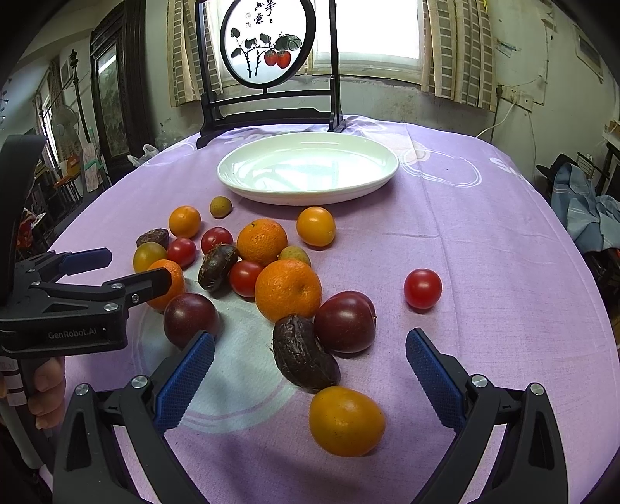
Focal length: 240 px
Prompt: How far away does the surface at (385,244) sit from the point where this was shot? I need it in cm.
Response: 22.1 centimetres

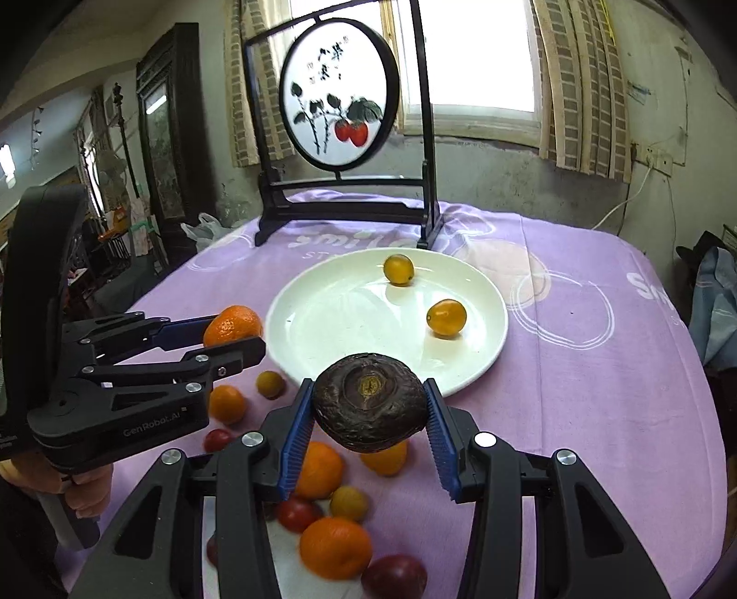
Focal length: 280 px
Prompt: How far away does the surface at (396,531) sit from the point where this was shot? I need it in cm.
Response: 15.3 centimetres

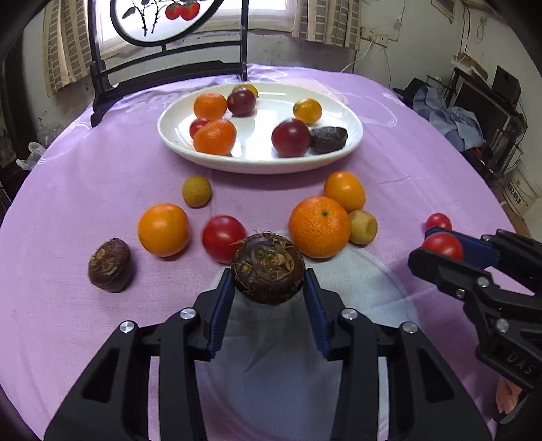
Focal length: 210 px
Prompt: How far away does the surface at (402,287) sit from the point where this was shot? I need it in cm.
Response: 13.4 centimetres

